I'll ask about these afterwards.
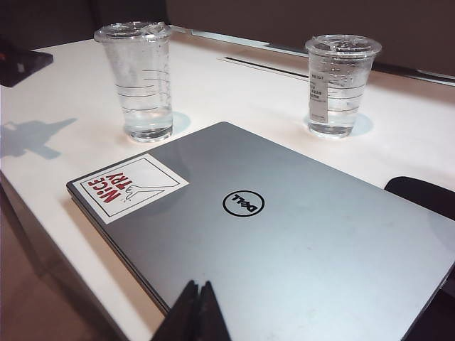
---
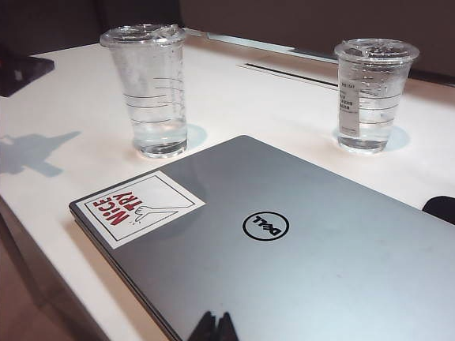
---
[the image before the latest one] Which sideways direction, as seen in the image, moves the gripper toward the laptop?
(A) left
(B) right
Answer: (B)
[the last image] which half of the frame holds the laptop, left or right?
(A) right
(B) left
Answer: (A)
